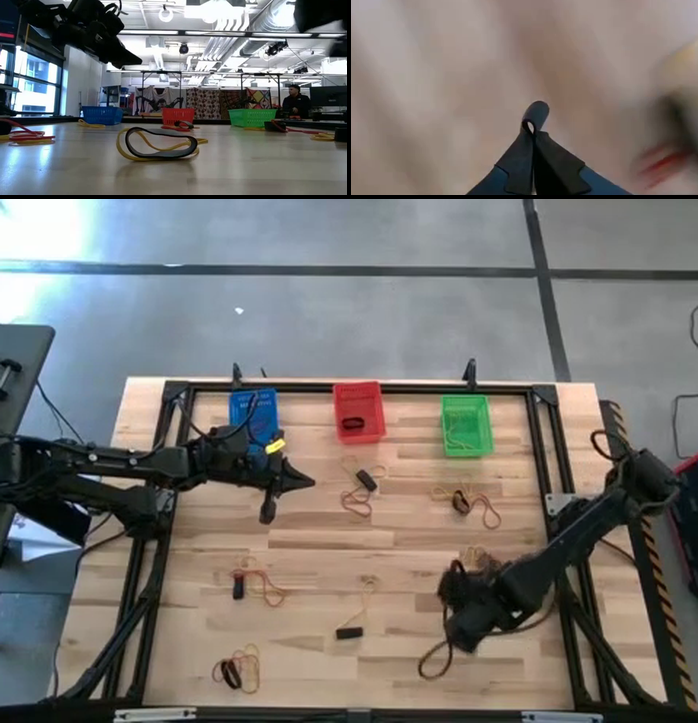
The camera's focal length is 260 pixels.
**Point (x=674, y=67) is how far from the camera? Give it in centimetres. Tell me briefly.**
15.8 cm, roughly.

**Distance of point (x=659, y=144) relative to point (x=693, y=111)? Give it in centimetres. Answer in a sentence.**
I get 2.8 cm.

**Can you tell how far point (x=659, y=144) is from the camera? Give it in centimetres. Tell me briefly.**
Approximately 16.7 cm.

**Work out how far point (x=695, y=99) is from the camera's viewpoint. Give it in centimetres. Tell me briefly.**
About 16.1 cm.

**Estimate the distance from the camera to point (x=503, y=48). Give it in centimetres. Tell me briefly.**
Roughly 15.5 cm from the viewpoint.

